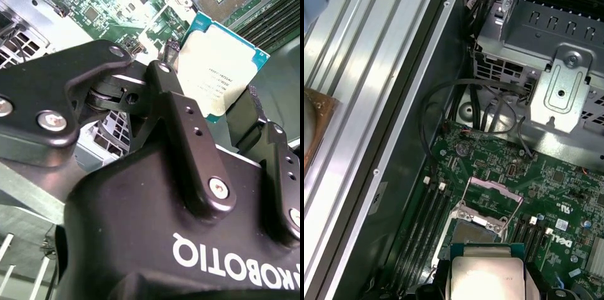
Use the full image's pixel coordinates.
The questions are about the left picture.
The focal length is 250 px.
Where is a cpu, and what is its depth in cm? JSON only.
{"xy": [222, 62], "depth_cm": 14.2}
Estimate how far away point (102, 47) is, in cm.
9.3
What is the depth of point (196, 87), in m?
0.146
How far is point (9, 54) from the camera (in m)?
0.264
